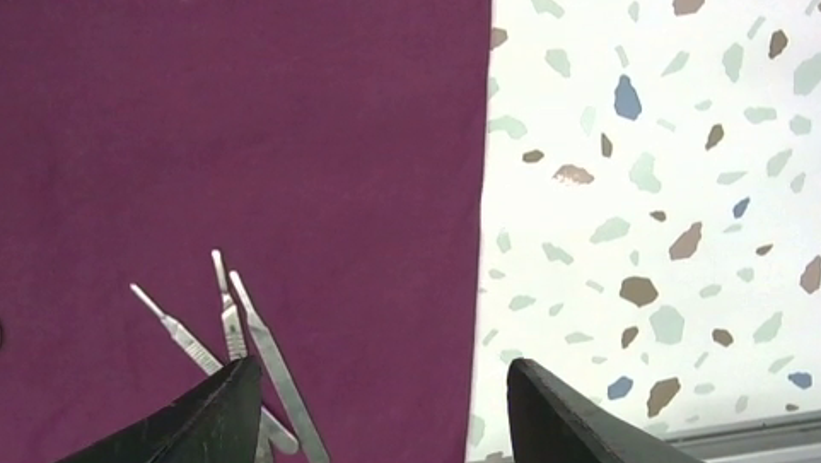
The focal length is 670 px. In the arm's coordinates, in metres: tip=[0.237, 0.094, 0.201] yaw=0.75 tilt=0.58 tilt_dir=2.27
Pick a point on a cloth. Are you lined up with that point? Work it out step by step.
Cloth: at (180, 69)
Going straight down, the gripper lands at: (375, 216)
Gap right in the image ≈ -0.088 m
Gap up in the image ≈ 0.070 m
Image right, in the arm's axes = (cos(yaw), sin(yaw)) = (cos(0.75), sin(0.75)) = (0.732, 0.682)
Image up, in the arm's axes = (-sin(yaw), cos(yaw)) = (-0.682, 0.732)
Move = gap right × image right + gap up × image up = -0.088 × (0.732, 0.682) + 0.070 × (-0.682, 0.732) = (-0.112, -0.009) m
Target = tip + move = (0.237, 0.094) + (-0.112, -0.009) = (0.125, 0.085) m
Length of the move = √((-0.112)² + (-0.009)²) = 0.112 m
Lined up (within 0.02 m)? 0.112 ≥ 0.02, so no
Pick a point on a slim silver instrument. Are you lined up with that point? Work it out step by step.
Slim silver instrument: at (309, 429)
Going straight down, the gripper lands at: (375, 216)
Gap right in the image ≈ -0.037 m
Gap up in the image ≈ -0.119 m
Image right, in the arm's axes = (cos(yaw), sin(yaw)) = (cos(0.75), sin(0.75)) = (0.732, 0.682)
Image up, in the arm's axes = (-sin(yaw), cos(yaw)) = (-0.682, 0.732)
Move = gap right × image right + gap up × image up = -0.037 × (0.732, 0.682) + (-0.119) × (-0.682, 0.732) = (0.054, -0.112) m
Target = tip + move = (0.237, 0.094) + (0.054, -0.112) = (0.291, -0.018) m
Length of the move = √(0.054² + (-0.112)²) = 0.124 m
Lined up (within 0.02 m)? 0.124 ≥ 0.02, so no
